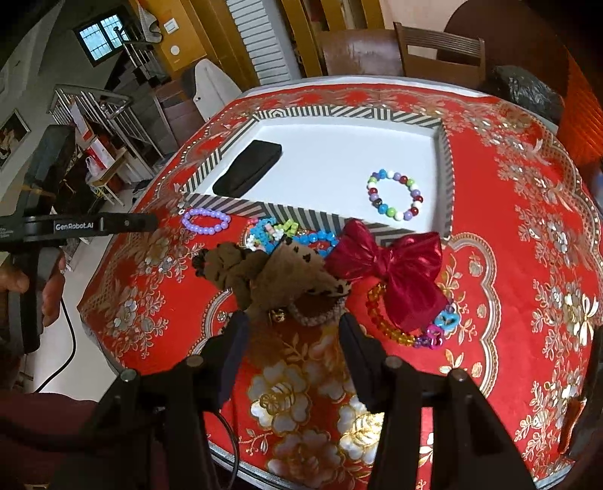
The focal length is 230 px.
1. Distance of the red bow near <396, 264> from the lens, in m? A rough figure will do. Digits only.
0.17
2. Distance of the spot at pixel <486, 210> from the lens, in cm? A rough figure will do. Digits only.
19
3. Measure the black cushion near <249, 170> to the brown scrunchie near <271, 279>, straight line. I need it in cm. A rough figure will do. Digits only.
19
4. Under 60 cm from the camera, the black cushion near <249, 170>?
Yes
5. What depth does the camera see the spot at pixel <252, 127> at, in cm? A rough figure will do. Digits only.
38
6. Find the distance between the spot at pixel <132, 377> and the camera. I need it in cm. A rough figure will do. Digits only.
6
